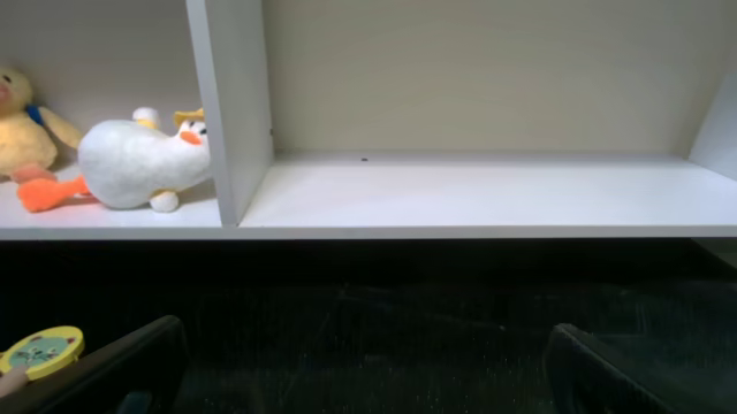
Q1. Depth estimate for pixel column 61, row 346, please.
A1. 294 millimetres

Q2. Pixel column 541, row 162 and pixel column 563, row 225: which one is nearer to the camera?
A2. Pixel column 563, row 225

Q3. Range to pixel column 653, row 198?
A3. 363 millimetres

